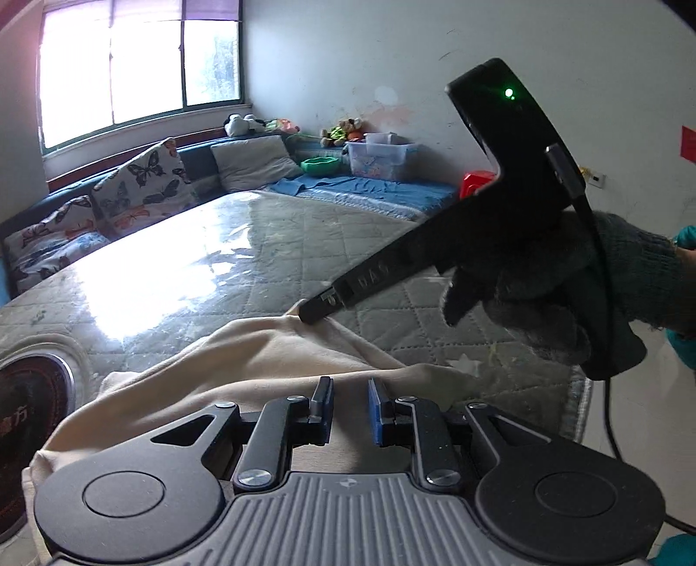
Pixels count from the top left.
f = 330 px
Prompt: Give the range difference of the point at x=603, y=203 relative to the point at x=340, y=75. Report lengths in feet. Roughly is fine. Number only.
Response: -2

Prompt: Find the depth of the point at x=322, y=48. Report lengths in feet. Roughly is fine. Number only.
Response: 6

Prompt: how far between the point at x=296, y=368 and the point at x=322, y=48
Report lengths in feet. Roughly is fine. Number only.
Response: 9

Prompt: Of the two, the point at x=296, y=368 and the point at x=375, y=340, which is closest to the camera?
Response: point at x=296, y=368

